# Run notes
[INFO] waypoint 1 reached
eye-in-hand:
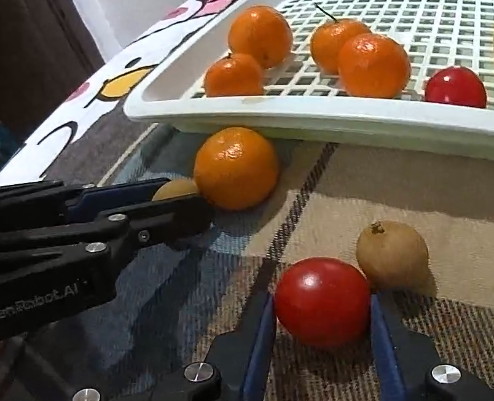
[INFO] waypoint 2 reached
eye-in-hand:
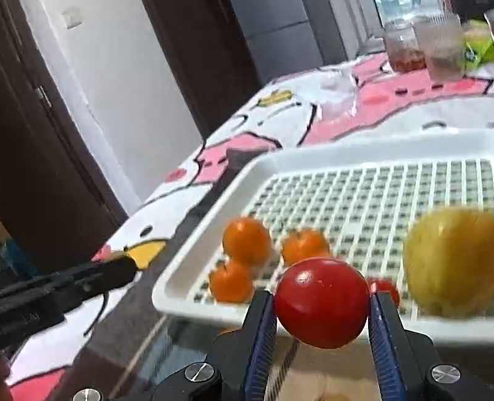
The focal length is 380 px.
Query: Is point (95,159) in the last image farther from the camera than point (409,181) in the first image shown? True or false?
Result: True.
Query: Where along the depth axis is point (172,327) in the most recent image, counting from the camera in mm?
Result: 336 mm.
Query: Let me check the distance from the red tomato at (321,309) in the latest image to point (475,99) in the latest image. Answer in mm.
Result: 507 mm.
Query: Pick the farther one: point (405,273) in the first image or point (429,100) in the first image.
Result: Point (429,100) in the first image.
